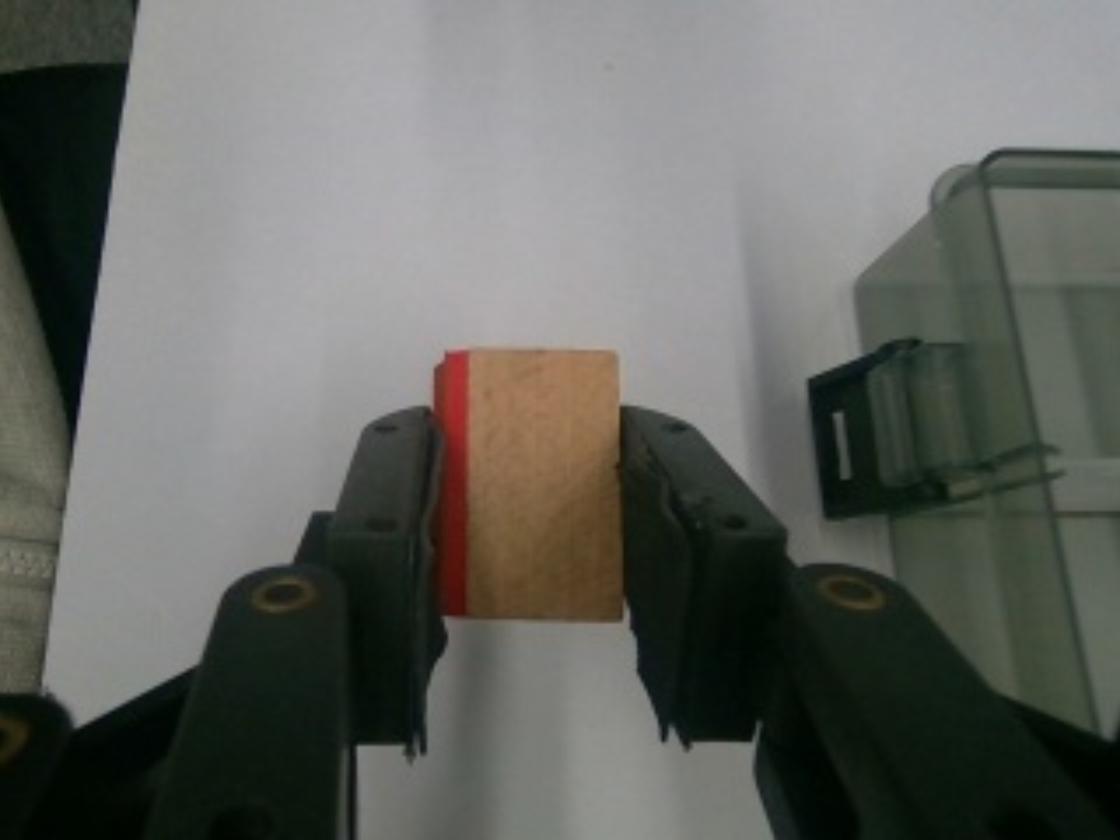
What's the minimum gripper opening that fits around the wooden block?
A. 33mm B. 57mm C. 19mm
C
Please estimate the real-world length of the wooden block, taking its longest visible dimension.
29mm
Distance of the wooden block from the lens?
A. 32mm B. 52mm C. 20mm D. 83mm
D
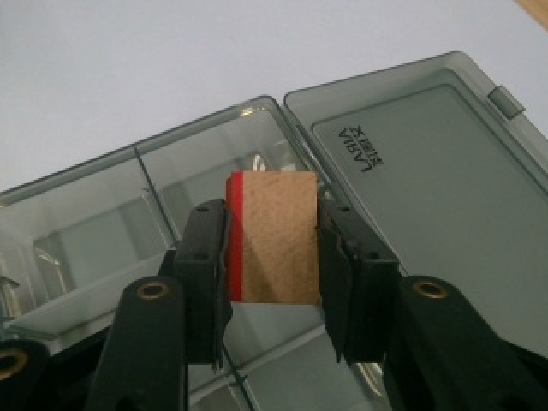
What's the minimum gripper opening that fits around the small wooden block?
19mm
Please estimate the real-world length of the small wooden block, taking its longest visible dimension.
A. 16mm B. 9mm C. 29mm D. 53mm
C
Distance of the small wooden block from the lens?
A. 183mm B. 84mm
B
